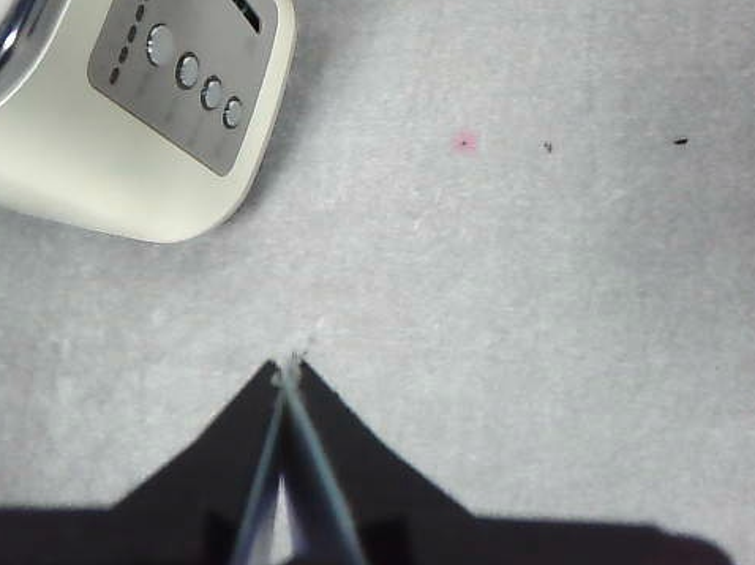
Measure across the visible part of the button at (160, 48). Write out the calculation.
Real size ≈ 1.4 cm
Edges: (160, 24), (160, 65)
Apparent size = 65 - 24 = 41 px
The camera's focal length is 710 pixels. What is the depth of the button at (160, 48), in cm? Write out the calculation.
Depth = focal length * real size / apparent size = 710 * 1.4 / 41 = 24.2 cm
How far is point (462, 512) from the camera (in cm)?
8.1
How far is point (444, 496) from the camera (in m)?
0.086
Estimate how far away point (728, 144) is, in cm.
30.1
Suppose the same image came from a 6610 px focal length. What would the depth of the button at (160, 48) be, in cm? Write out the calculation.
Depth = focal length * real size / apparent size = 6610 * 1.4 / 41 = 225.7 cm
